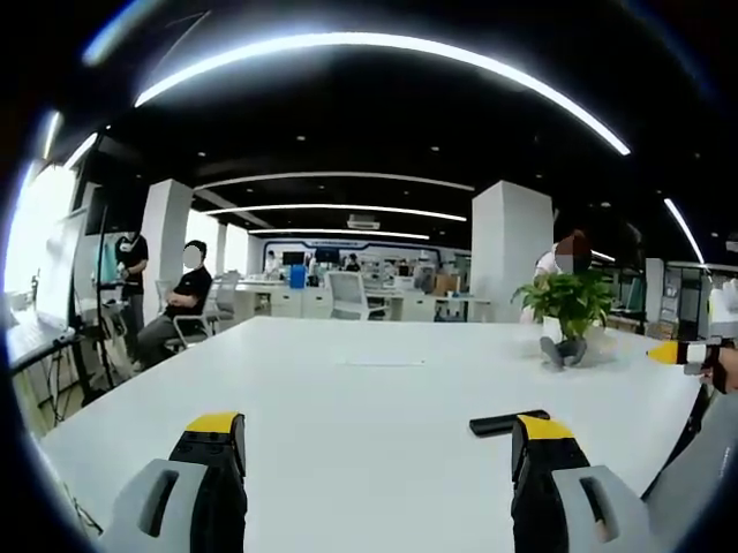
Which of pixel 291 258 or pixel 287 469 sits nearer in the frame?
pixel 287 469

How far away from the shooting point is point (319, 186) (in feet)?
12.442

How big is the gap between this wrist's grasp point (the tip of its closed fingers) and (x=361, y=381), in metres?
0.393

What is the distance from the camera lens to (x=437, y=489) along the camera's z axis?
0.203m

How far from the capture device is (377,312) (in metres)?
2.424

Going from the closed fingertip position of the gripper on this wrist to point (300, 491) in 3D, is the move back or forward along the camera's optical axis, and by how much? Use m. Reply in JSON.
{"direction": "forward", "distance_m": 0.063}

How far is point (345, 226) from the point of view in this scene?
480.2 centimetres

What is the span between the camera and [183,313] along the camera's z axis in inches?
59.07

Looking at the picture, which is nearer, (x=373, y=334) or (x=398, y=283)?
(x=373, y=334)

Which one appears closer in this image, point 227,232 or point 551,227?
point 551,227

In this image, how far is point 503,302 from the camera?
2972 mm

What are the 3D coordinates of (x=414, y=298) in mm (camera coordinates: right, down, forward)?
(391, 18, 2867)

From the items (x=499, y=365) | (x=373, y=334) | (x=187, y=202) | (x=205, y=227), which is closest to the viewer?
(x=499, y=365)

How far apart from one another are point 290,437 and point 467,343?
68.7cm

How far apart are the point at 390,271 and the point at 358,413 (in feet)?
14.923

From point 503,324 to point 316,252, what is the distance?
13.516 ft

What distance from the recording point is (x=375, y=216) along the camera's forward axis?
4.834 metres

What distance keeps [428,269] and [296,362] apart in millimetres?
3214

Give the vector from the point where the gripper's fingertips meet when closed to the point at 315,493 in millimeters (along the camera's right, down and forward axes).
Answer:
(-67, 157, 64)

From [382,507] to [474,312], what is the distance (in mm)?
3517

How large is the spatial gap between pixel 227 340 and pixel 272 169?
10.646 feet

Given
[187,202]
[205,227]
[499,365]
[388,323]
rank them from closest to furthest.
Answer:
1. [499,365]
2. [388,323]
3. [187,202]
4. [205,227]

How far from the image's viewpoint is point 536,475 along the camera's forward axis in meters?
0.051

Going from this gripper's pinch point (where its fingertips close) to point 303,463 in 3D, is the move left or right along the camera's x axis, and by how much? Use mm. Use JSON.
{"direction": "left", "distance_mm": 91}

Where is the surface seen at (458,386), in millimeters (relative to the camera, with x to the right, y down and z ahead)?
(164, 191, 479)

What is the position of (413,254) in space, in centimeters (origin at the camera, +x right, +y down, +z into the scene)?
(65.2, -88.7, 490.2)

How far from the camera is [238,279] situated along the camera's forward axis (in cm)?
242.7
